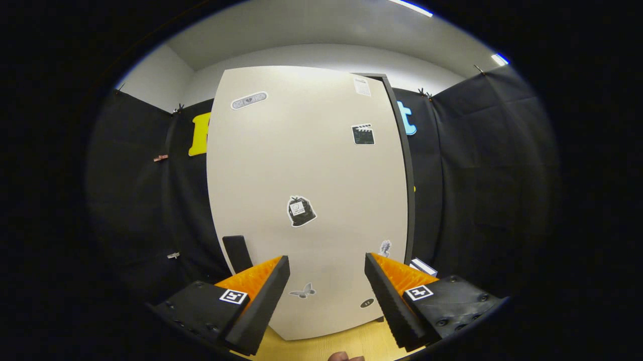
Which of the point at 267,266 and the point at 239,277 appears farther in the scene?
the point at 267,266

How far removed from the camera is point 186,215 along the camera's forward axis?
2.329ft

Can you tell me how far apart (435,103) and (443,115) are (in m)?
0.142

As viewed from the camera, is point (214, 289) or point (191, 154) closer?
point (214, 289)

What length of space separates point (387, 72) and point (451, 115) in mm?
649

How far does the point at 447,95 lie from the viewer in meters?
0.753

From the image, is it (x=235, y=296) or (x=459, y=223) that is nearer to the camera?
(x=235, y=296)

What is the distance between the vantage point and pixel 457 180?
84.7 cm

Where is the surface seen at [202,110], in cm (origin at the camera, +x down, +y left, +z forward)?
(-61.1, 85.4, 78.2)

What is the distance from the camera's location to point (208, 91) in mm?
836

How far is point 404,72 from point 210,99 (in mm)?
1571

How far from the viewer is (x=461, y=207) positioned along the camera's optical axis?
31.76 inches

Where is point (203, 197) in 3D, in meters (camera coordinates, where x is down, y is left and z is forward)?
(0.068, 0.700, 0.764)

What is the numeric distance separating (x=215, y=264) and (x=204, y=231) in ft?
0.804

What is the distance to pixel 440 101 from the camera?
2.808ft

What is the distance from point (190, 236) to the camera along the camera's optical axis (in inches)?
27.79

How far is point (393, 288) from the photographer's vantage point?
81 mm
